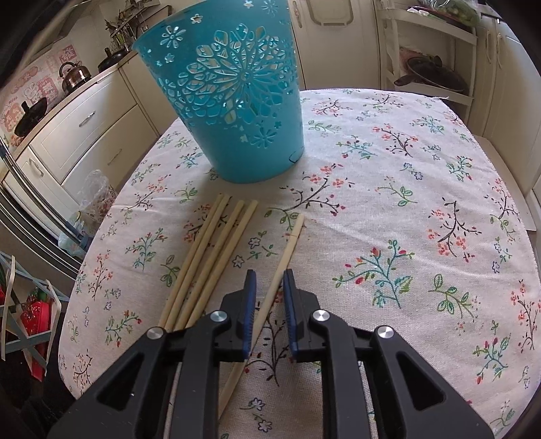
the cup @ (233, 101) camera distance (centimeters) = 12
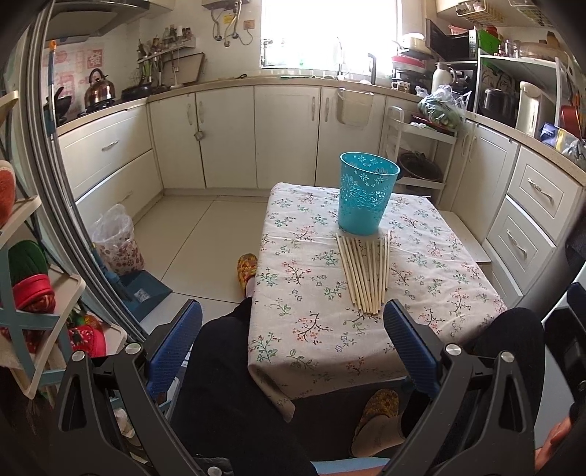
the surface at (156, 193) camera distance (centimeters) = 140
